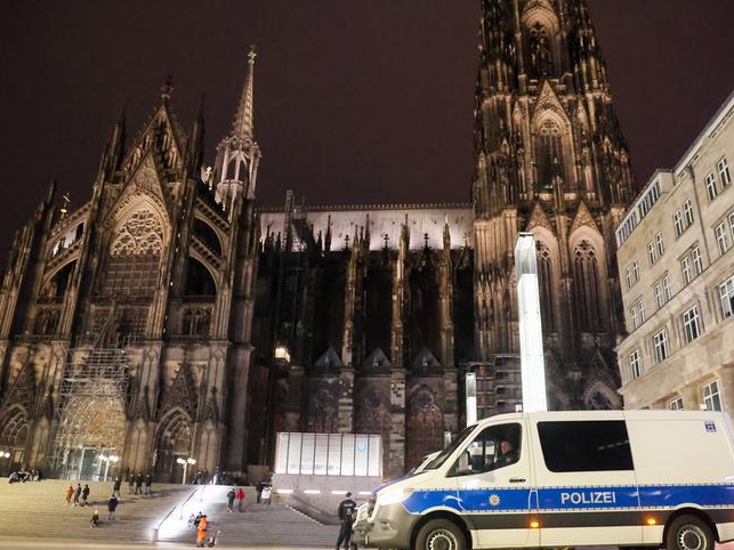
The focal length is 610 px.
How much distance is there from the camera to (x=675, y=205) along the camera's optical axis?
2472cm

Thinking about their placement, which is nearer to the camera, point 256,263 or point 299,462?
point 299,462

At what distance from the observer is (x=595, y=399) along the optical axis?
38545 mm

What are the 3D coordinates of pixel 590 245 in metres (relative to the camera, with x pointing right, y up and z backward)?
(15.76, 2.05, -43.17)

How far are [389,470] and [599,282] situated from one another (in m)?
19.5

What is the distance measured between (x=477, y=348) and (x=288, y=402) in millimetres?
14388

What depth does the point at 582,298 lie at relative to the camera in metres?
41.9

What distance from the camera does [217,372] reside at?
37.6 m

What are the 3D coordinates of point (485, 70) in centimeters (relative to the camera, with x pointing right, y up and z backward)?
(986, 1700, -5123)

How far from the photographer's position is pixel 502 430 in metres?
8.75

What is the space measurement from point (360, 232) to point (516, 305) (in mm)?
18789

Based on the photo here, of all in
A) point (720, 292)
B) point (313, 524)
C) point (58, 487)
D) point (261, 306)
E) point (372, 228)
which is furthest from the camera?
point (372, 228)

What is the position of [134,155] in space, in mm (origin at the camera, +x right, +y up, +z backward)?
(-17491, 8952, -46458)

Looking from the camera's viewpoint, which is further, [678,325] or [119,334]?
[119,334]

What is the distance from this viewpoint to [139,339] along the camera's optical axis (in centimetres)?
3996

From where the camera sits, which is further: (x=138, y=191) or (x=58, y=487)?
(x=138, y=191)

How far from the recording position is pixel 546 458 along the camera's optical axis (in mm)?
8594

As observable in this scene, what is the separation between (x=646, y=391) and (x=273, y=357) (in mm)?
27282

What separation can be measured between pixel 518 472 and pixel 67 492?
2497cm

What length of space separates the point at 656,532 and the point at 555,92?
45820mm

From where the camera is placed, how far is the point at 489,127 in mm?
48409

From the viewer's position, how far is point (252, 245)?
41895 millimetres

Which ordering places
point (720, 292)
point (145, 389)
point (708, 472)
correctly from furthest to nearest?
point (145, 389), point (720, 292), point (708, 472)
